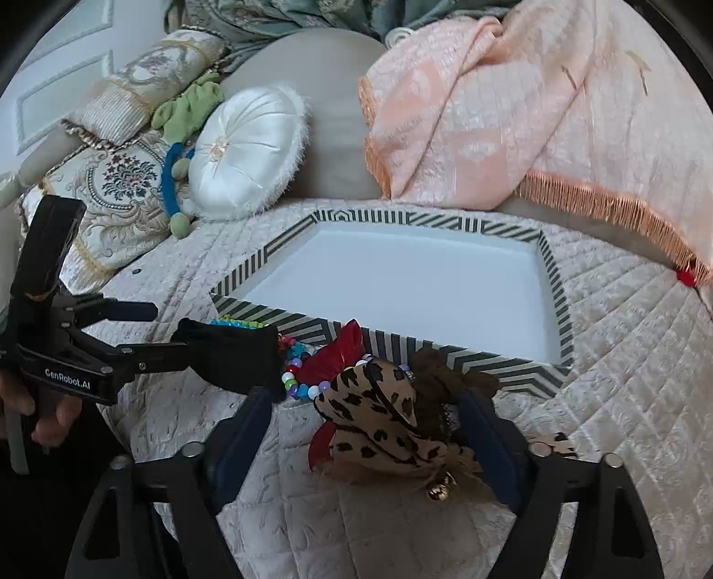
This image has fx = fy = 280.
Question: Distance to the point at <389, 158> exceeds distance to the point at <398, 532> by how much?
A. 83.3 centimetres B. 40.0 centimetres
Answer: B. 40.0 centimetres

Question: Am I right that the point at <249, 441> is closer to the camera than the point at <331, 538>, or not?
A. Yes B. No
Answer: A. Yes

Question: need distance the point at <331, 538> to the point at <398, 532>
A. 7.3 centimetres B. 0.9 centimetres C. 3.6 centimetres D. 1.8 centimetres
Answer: C. 3.6 centimetres

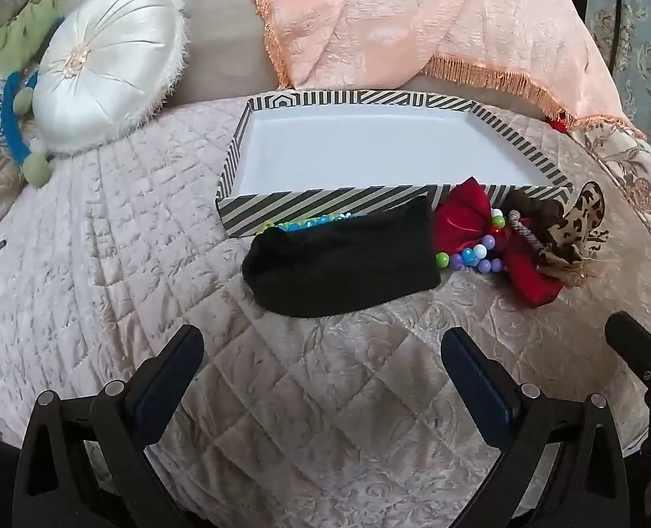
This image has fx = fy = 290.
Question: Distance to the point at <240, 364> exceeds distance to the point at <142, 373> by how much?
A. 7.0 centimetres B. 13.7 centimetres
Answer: A. 7.0 centimetres

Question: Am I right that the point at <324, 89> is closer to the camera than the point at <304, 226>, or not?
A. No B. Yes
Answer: A. No

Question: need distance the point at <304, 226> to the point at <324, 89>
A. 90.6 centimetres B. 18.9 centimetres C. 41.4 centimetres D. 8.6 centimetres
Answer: C. 41.4 centimetres

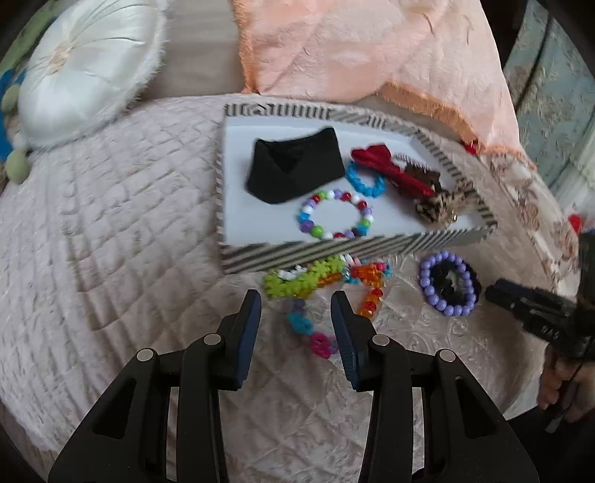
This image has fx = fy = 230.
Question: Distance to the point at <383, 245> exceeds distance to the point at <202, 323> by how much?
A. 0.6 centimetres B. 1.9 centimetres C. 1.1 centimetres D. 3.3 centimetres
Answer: D. 3.3 centimetres

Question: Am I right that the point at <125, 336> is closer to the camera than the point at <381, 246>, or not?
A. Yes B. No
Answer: A. Yes

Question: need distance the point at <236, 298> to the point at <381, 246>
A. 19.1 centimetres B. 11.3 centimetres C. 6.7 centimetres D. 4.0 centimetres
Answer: B. 11.3 centimetres

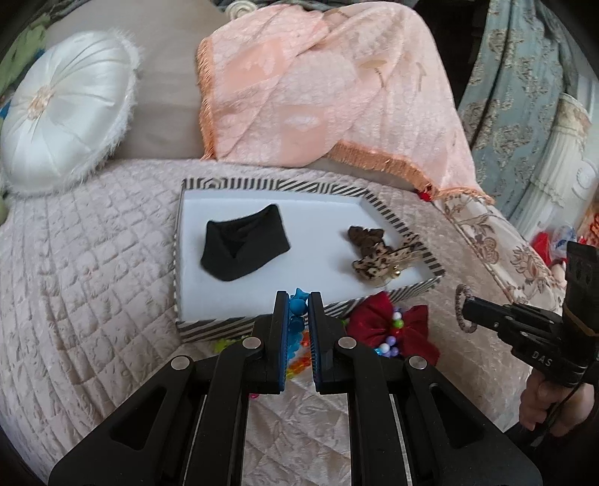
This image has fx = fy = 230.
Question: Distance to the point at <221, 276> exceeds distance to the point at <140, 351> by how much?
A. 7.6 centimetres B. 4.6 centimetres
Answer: A. 7.6 centimetres

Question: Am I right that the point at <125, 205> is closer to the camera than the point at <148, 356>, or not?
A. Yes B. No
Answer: B. No

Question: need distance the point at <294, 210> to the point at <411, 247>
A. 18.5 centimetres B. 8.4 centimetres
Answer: A. 18.5 centimetres

